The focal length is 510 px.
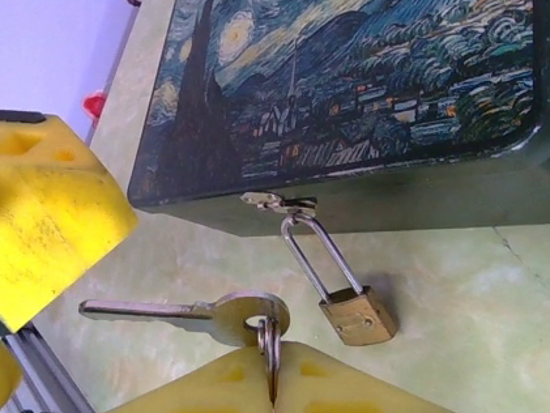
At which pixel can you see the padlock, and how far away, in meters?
(357, 315), 0.244 meters

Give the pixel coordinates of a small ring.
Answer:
(269,335)

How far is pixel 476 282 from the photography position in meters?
0.226

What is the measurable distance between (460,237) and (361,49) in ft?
0.333

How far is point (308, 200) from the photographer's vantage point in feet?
0.732

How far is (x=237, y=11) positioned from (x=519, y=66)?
0.569ft

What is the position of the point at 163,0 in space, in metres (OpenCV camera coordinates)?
(-0.134, -0.247, 0.592)

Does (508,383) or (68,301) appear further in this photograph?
(68,301)

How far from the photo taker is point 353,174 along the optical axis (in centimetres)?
18.0

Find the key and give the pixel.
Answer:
(167,310)

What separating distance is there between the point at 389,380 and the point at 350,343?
2.5 centimetres

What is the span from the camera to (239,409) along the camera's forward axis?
2.80 inches

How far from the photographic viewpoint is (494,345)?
0.704ft

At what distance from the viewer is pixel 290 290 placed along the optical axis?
1.016 feet

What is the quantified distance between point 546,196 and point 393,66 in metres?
0.069

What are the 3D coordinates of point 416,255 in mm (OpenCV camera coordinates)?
(69, 24, 252)

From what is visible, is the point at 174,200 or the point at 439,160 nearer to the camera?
the point at 439,160

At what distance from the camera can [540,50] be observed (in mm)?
140

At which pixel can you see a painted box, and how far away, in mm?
[389,28], 184 mm

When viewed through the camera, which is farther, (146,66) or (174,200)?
(146,66)

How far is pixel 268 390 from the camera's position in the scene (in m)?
0.075
